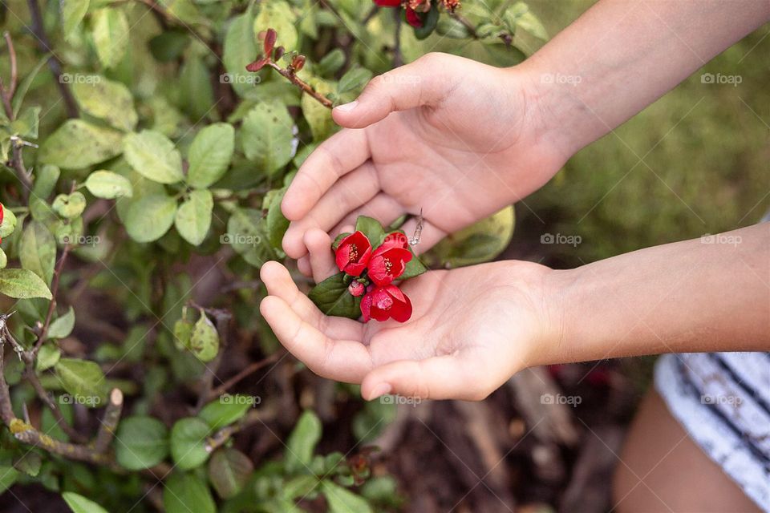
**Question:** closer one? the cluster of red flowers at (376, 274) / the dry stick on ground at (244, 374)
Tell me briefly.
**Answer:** Should be the cluster of red flowers.

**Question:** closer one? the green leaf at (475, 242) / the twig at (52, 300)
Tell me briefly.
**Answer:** Should be the twig.

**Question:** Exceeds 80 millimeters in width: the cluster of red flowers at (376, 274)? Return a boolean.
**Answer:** False

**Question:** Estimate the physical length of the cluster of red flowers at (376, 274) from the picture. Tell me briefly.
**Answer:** I'd say 46 millimeters.

